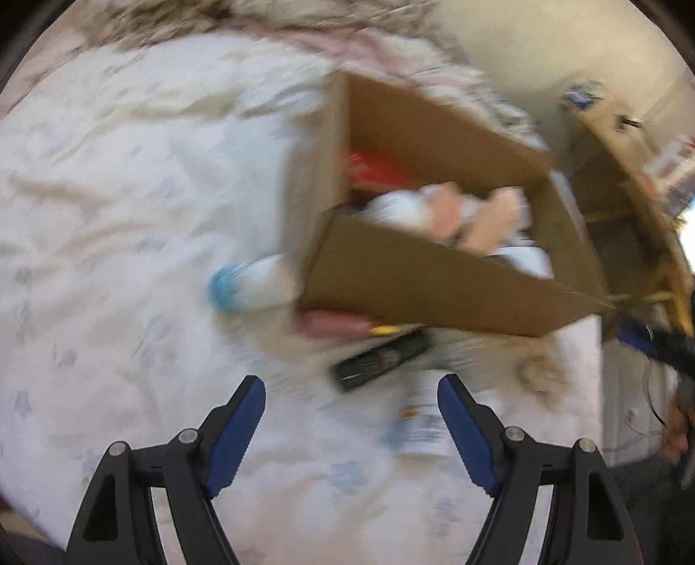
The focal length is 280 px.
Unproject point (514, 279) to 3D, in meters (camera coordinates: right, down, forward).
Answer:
(0.095, -0.003, 0.136)

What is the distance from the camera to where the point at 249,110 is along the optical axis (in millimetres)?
266

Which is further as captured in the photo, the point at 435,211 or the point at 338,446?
the point at 435,211

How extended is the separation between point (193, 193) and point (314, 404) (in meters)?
0.189

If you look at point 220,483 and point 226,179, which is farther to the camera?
point 226,179

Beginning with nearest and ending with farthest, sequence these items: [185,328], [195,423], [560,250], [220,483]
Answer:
[220,483], [195,423], [185,328], [560,250]

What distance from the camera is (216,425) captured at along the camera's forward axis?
71mm

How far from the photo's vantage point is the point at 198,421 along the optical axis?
12.7cm

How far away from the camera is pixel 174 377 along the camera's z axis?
0.133 m

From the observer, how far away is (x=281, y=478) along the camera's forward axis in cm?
12.6

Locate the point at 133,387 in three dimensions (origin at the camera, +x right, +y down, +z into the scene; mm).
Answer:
(-129, 60, 120)

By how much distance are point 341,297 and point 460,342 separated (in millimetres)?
115

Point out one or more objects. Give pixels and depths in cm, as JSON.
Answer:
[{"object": "blue cap", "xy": [227, 288], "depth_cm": 14.4}, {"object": "white labelled bottle", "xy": [421, 419], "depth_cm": 15.3}, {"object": "cardboard box", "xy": [421, 280], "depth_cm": 14.3}, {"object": "black remote", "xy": [381, 358], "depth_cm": 17.7}]

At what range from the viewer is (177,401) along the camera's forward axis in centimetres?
12.7

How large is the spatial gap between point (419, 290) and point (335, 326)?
5.7 centimetres

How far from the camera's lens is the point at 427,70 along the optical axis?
45.3cm

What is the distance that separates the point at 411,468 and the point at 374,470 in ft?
0.091

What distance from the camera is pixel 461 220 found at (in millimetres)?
228
